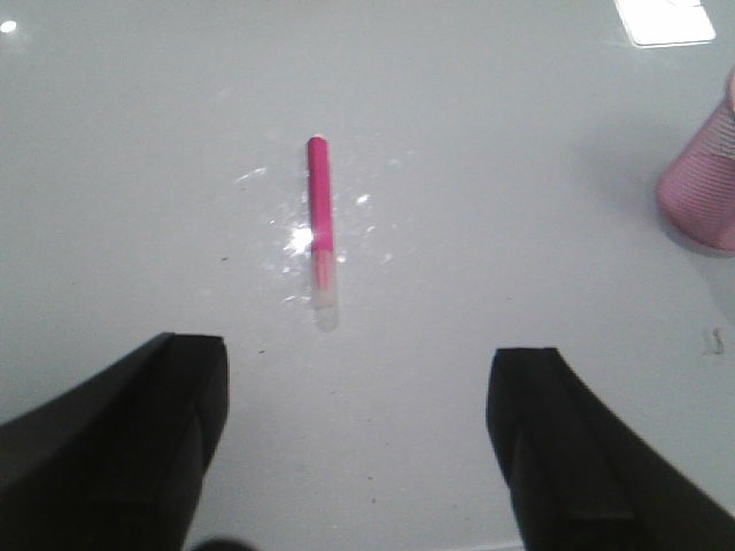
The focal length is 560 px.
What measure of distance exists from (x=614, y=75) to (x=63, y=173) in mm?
426

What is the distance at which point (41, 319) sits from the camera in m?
0.36

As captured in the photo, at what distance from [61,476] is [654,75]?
0.49 meters

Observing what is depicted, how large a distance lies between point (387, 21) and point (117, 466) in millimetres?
466

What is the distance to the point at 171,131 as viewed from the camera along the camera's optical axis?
0.43m

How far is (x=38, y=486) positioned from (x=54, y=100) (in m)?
0.46

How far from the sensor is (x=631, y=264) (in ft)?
1.22

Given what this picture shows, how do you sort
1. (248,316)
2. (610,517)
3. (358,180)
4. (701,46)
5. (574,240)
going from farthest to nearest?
(701,46)
(358,180)
(574,240)
(248,316)
(610,517)

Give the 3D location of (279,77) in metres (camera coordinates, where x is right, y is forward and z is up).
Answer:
(-0.071, 0.454, 0.139)

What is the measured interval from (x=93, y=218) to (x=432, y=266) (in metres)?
0.23

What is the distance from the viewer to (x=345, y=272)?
0.37 meters

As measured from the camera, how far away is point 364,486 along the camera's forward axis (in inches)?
12.13

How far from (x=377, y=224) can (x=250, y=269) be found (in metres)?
0.09

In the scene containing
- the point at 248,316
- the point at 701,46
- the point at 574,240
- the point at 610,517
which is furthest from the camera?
the point at 701,46

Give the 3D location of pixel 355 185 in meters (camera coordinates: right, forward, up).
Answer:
(-0.009, 0.403, 0.046)

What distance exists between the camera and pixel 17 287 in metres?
0.37

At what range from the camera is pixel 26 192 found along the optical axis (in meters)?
0.40

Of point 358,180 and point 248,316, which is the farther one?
point 358,180

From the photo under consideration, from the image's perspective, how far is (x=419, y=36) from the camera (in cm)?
47.4

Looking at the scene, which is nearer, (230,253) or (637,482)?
(637,482)

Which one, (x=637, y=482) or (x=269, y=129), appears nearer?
(x=637, y=482)

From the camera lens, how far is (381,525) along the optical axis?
0.981ft

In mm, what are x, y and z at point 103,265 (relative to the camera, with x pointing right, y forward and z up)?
(-175, 375, -10)
